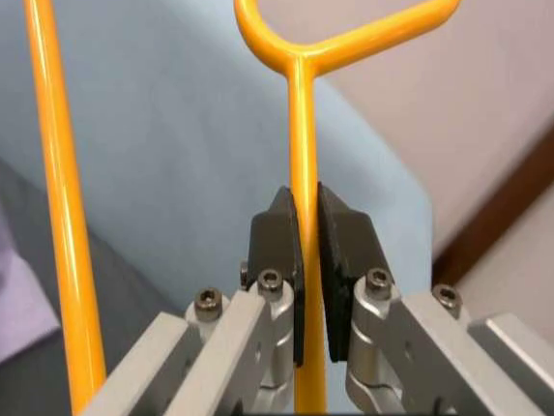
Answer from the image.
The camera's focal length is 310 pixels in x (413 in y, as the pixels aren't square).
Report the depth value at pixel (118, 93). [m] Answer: Roughly 0.498 m.
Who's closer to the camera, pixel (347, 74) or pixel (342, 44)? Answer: Pixel (342, 44).
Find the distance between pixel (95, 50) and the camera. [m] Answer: Roughly 0.486 m.
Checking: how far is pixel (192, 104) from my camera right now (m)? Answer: Roughly 0.477 m.
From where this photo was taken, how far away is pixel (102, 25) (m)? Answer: Roughly 0.474 m.
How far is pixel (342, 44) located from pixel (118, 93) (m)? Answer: Roughly 0.469 m.
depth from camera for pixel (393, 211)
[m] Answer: Roughly 0.474 m.
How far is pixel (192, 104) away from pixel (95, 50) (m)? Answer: Roughly 0.170 m.
